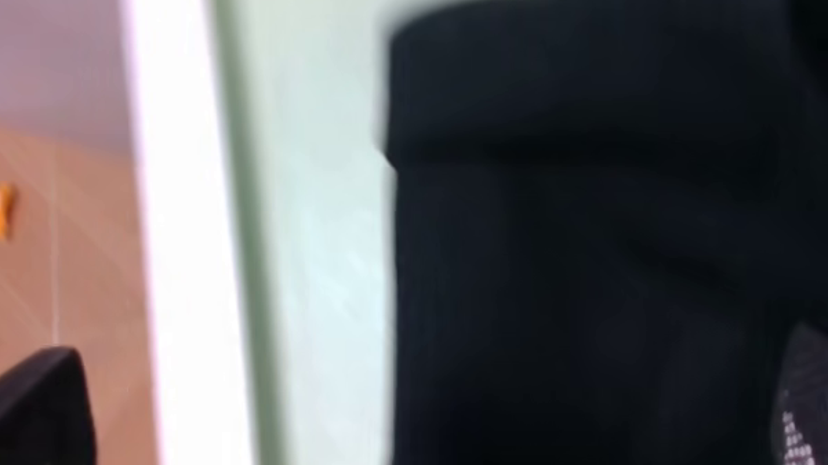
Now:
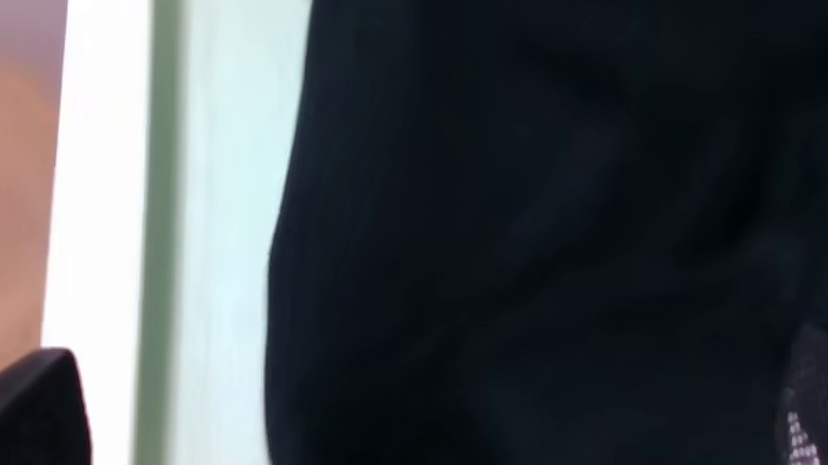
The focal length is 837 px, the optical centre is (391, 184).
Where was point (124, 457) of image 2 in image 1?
out of view
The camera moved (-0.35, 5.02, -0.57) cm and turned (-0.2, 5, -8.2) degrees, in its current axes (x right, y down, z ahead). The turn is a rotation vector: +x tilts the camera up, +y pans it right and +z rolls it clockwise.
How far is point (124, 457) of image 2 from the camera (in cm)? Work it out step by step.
Match in image 1: out of view, so can't triangulate
Depth ~ 23.5 cm
